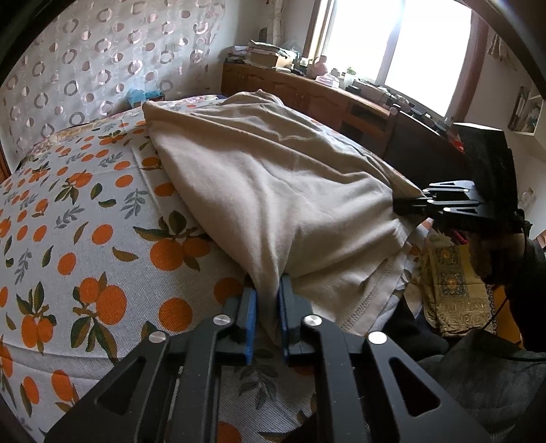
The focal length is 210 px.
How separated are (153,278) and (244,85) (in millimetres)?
2013

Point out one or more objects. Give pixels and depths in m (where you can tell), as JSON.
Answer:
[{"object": "beige garment", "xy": [273, 191], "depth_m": 0.156}, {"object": "wooden cabinet", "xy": [324, 99], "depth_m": 1.176}, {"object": "orange-print sheet", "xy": [85, 222]}]

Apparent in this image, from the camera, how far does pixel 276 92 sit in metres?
1.42

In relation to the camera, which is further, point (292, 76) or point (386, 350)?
point (292, 76)

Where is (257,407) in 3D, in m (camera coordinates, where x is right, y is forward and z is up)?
(-0.006, 0.081, -0.094)

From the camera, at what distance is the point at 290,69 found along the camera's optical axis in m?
1.39

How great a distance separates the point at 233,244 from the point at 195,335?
62mm

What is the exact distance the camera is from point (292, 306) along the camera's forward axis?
8.7 cm

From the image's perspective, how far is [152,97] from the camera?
1338 millimetres

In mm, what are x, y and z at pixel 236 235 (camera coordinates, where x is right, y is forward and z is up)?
(-18, 122, -4)

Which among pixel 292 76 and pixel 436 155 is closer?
pixel 436 155

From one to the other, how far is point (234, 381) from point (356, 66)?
1.96 metres

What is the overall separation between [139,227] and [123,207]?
0.03 m

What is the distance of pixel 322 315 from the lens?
0.12m

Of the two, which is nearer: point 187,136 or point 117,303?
point 117,303

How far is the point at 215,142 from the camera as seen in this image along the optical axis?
0.20 metres

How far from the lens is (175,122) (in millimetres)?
225

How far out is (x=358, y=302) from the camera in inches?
5.14
